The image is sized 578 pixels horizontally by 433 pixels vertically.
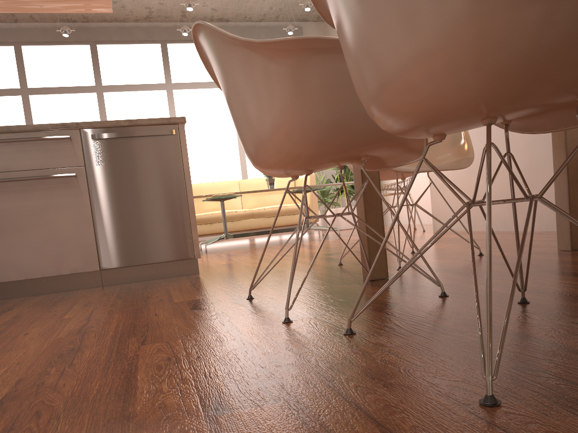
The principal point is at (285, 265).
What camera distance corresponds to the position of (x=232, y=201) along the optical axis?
6778mm

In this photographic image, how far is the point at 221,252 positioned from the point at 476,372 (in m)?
4.08

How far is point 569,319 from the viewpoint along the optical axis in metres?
1.07

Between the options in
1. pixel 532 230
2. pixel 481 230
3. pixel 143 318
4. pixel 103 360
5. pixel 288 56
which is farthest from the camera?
pixel 481 230

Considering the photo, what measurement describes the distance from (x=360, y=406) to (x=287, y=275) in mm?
1650

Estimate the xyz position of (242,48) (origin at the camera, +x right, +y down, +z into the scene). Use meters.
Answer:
(-0.11, -0.58, 1.33)

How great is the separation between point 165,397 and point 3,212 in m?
2.23

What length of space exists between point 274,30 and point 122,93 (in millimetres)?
2621

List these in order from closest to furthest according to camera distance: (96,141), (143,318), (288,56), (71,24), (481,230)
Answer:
(288,56) → (143,318) → (96,141) → (481,230) → (71,24)

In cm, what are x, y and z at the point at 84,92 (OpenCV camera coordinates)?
(-297, -254, 735)

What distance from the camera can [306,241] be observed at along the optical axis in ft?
16.9

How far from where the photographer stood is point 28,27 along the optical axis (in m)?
7.12

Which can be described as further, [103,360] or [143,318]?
[143,318]

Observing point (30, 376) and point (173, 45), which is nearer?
point (30, 376)

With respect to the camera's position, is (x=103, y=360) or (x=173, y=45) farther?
(x=173, y=45)

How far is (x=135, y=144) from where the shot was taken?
2.75 meters

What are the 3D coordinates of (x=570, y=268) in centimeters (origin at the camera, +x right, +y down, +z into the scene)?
(99, 1, 172)

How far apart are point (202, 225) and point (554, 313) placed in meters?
5.28

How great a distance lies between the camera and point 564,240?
86.2 inches

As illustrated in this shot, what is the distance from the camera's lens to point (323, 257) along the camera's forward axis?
3115mm

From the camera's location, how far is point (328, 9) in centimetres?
107

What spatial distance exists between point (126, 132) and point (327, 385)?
2313mm

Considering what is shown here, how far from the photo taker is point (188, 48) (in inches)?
304
